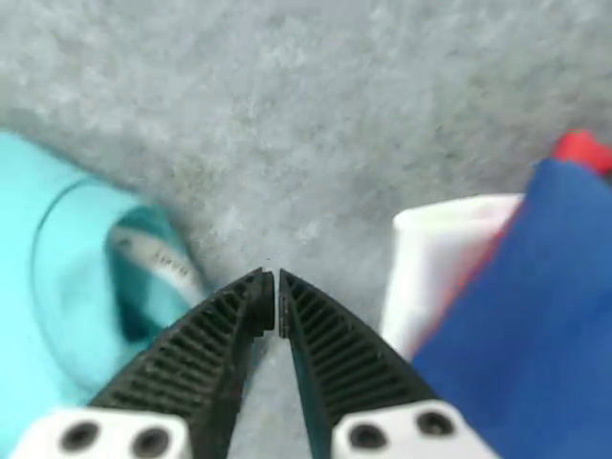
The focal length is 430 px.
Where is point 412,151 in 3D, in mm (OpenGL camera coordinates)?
(37, 24, -143)

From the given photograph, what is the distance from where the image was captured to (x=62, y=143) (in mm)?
147

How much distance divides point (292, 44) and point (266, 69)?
11mm

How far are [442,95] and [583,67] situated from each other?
0.043 m

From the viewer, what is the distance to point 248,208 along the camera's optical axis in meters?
0.152

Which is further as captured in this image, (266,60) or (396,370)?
(266,60)

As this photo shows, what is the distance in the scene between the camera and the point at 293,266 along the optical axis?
15.9cm

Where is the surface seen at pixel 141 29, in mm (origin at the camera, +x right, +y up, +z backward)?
(-49, 60, -133)

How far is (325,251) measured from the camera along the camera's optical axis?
15.7cm

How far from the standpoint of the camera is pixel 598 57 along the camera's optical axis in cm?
13.1

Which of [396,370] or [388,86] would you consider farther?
[388,86]

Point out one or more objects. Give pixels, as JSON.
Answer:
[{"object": "folded blue shirt", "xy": [535, 306]}, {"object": "teal collar", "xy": [91, 277]}]

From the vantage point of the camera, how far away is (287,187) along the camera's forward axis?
0.149 meters

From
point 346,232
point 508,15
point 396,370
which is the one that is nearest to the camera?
point 396,370

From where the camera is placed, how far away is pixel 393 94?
137 mm

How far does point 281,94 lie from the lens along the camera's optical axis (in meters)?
0.138

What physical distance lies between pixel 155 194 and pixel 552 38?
135 millimetres

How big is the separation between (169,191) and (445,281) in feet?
0.327
